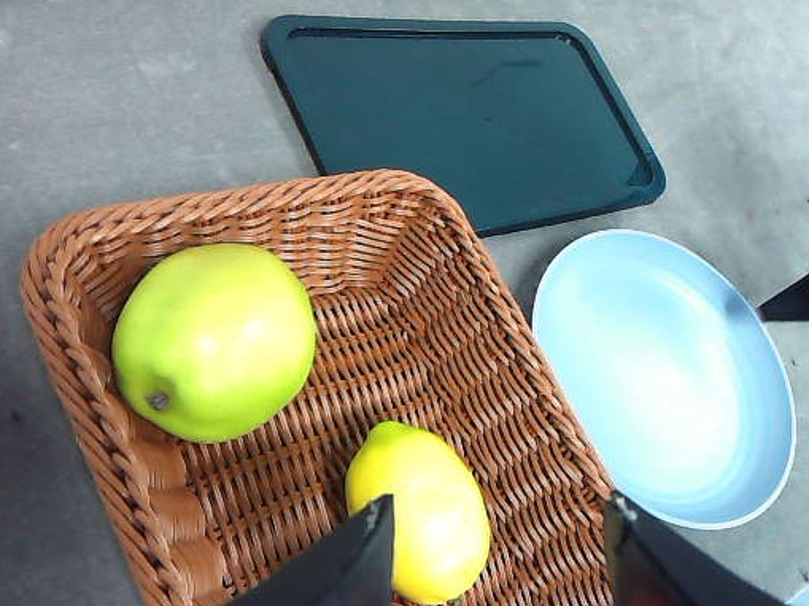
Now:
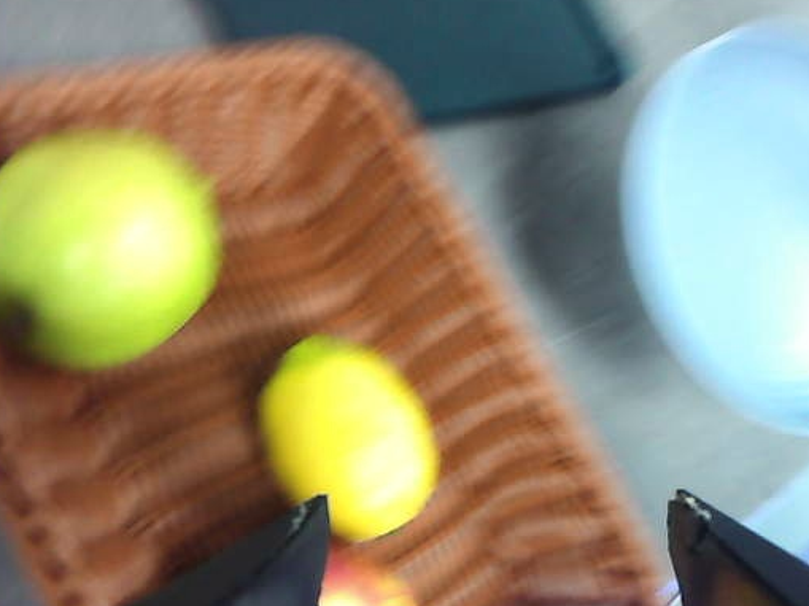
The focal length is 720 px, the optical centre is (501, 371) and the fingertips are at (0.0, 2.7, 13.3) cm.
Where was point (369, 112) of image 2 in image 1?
[452, 216]
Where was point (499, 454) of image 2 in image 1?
[549, 530]
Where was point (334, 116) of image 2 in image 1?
[423, 220]
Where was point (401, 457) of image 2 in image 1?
[467, 527]
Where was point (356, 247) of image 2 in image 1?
[430, 337]
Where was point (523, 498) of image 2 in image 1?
[569, 574]
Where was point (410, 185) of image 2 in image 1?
[484, 279]
